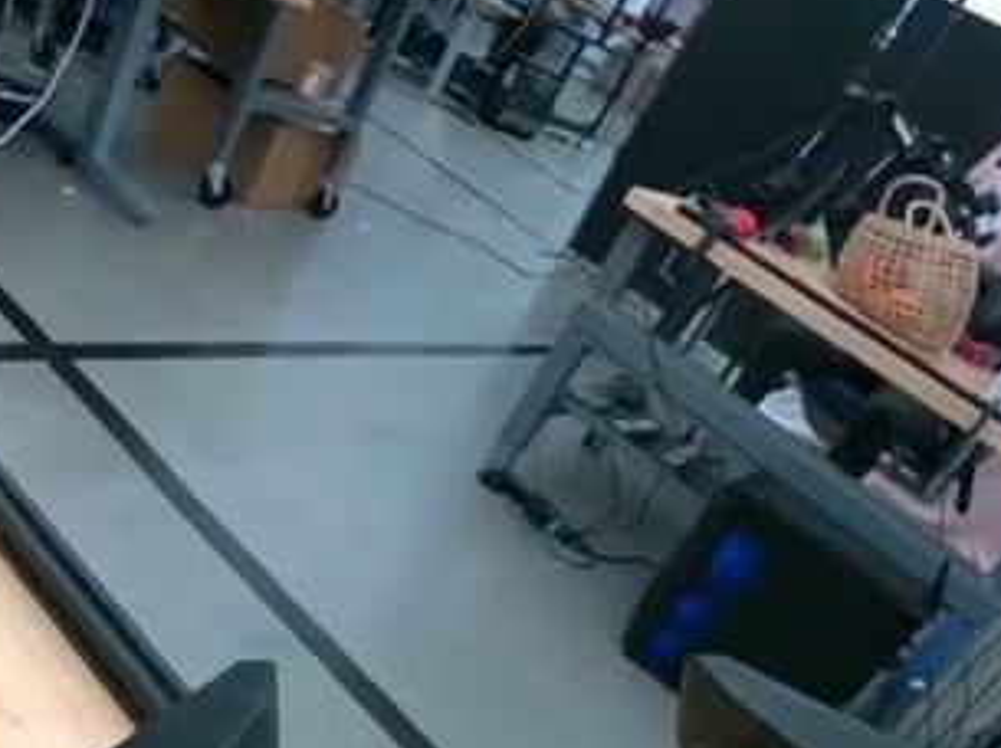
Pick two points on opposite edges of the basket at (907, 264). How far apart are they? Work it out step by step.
True size ≈ 29.1 cm
Edges: (862, 222), (973, 299)
Size in pixels = √((973 − 862)² + (299 − 222)²) = 135 px
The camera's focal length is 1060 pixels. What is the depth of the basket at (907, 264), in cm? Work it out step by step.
Distance from the camera = focal length × true size ÷ size in pixels = 1060 × 29.1 ÷ 135 = 228.5 cm
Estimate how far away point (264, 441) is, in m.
2.471
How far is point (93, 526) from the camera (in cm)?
192.8
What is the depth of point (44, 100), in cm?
310.1
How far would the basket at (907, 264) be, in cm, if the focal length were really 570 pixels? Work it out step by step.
Distance from the camera = focal length × true size ÷ size in pixels = 570 × 29.1 ÷ 135 = 122.9 cm
